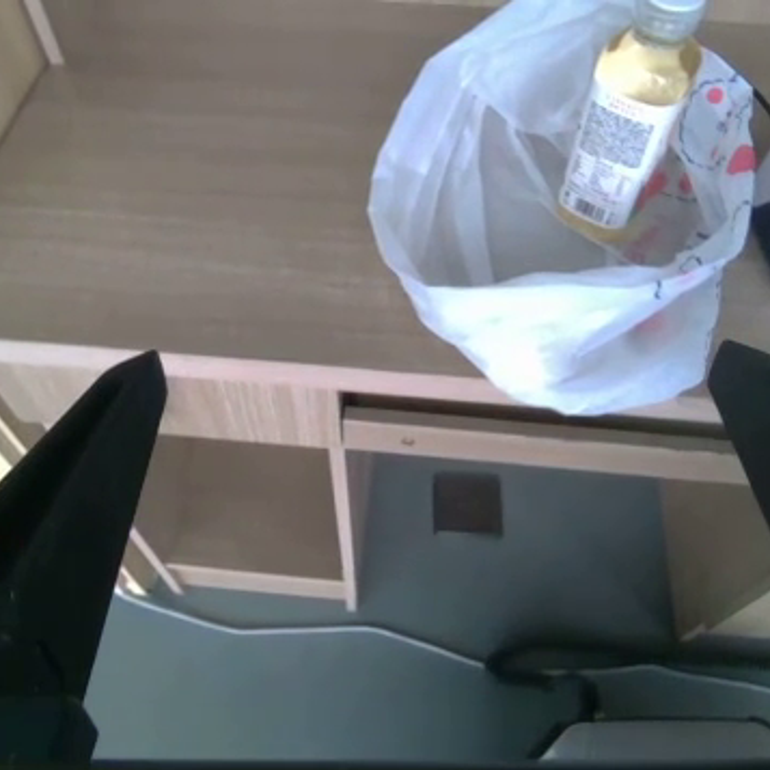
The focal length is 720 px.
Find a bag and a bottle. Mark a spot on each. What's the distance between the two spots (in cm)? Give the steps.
Bag: at (576, 315), depth ≈ 42.2 cm
Bottle: at (650, 61), depth ≈ 44.0 cm
Offset across the image ≈ 17.0 cm
Depth offset = 44.0 − 42.2 = 1.8 cm
Distance = √(offset across the image² + depth offset²) = √(17.0² + 1.8²) = 17.1 cm
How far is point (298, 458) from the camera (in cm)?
111.1
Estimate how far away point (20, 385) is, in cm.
56.6
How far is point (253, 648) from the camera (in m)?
1.086
